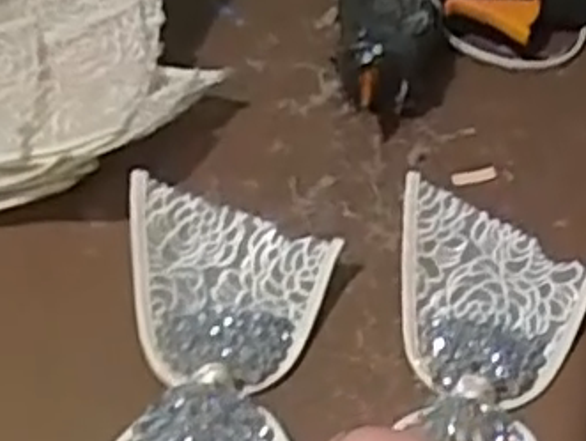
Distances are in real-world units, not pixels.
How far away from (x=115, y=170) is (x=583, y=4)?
310 mm

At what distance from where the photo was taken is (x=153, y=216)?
47.8 cm

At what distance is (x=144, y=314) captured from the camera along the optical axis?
451mm

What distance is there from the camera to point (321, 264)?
459mm

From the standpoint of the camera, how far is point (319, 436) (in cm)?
40.5

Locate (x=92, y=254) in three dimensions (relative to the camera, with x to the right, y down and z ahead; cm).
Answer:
(-9.3, 1.7, 49.9)

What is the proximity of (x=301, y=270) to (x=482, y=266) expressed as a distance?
0.273 feet

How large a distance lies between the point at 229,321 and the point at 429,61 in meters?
0.21

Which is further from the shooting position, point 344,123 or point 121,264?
point 344,123

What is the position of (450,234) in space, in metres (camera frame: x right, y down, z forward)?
(0.074, 0.006, 0.472)

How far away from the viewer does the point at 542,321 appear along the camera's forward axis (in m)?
0.44

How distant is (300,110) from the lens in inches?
22.09

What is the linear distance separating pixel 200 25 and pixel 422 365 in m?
0.29

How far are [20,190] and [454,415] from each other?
230 mm

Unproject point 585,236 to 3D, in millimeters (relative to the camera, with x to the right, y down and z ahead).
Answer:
(143, 7, 488)

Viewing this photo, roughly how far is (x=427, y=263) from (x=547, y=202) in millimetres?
87

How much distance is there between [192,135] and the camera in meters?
0.54

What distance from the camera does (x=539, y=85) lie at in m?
0.59

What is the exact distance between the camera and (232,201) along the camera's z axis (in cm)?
51.0
